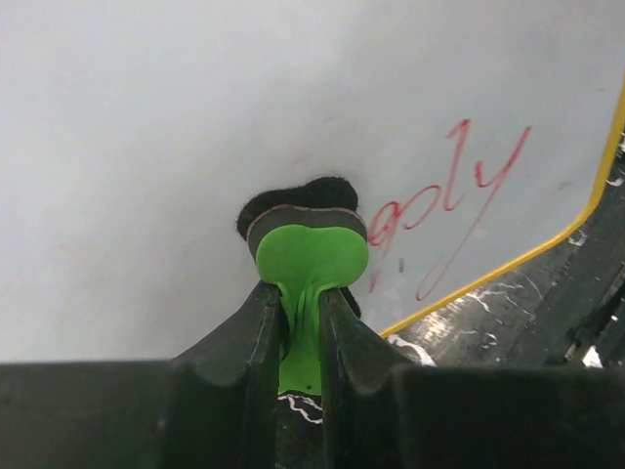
[request] Depth of the spot at column 466, row 190 from the viewer?
A. 0.164 m
B. 0.276 m
C. 0.097 m
[reply] A. 0.164 m
[request] How far does the camera sit from the spot at column 488, row 47?
A. 0.208 m
B. 0.046 m
C. 0.126 m
D. 0.076 m
[reply] C. 0.126 m
[request] Quick one: depth of the spot at column 537, row 335?
A. 1.071 m
B. 0.226 m
C. 0.492 m
D. 2.333 m
[reply] B. 0.226 m
